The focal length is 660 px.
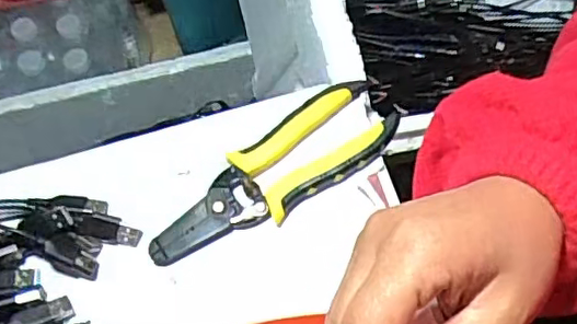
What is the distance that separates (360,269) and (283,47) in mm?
338

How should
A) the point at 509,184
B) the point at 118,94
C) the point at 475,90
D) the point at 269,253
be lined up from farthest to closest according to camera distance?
the point at 118,94
the point at 269,253
the point at 475,90
the point at 509,184

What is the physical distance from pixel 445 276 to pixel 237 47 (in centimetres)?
63.1

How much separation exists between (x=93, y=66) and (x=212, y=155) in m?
0.467

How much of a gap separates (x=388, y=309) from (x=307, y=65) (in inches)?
11.96

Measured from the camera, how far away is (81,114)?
0.867 metres

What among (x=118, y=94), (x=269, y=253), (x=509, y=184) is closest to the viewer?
(x=509, y=184)

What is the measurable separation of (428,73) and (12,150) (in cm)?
59.1

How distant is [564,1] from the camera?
30.07 inches

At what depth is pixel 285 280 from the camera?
0.541 metres

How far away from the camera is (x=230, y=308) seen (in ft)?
1.771

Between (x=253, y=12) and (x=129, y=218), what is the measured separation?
252 mm

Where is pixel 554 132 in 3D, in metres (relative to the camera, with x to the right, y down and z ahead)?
(0.115, -0.013, 0.281)

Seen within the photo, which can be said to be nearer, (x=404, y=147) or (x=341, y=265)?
(x=404, y=147)

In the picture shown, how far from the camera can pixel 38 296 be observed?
38.8 centimetres

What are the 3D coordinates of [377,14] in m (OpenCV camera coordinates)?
(0.084, -0.139, 0.620)

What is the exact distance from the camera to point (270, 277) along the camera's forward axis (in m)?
0.539

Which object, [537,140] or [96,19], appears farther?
[96,19]

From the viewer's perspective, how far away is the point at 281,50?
0.570 metres

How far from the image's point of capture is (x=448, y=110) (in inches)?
13.00

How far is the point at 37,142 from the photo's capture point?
90.2 centimetres

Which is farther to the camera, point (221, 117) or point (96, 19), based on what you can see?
point (96, 19)

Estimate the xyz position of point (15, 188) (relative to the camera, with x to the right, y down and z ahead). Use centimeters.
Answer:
(-17.9, 1.8, 44.7)
